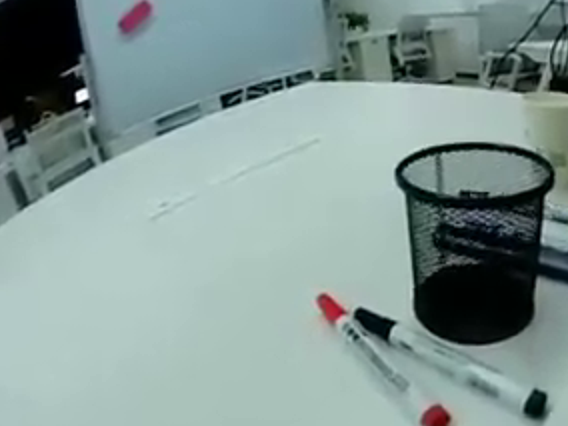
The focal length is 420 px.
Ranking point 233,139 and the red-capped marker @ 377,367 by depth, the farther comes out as point 233,139.
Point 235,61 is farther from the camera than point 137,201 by 30 in.
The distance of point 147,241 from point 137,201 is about 7 in.
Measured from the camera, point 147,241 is 20 in away.
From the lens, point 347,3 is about 230 in away.
